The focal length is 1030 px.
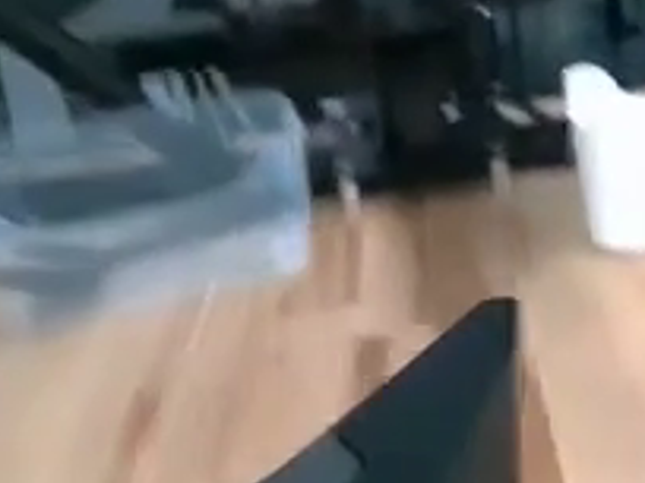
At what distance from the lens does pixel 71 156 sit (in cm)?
74.2

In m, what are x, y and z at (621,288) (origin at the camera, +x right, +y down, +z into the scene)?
(0.162, 0.027, 0.542)

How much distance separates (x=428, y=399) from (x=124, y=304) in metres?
0.56

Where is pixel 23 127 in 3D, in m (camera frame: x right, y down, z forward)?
(-0.194, -0.078, 0.747)

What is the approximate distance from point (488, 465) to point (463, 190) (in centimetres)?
64.8

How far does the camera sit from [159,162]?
0.74 meters

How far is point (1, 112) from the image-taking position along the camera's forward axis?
2.559 feet

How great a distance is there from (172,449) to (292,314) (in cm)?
12.5

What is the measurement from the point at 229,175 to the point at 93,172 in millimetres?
89

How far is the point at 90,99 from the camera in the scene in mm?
735

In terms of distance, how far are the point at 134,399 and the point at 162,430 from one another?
3.6cm

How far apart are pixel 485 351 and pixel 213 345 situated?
480 mm

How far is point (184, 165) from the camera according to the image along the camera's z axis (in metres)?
0.74

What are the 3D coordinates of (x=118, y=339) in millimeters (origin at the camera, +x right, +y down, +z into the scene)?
(-103, 51, 591)

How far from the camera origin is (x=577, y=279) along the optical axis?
0.56 metres

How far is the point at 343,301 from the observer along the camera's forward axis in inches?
23.21

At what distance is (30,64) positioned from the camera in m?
0.74

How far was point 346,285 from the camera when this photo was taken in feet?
1.99
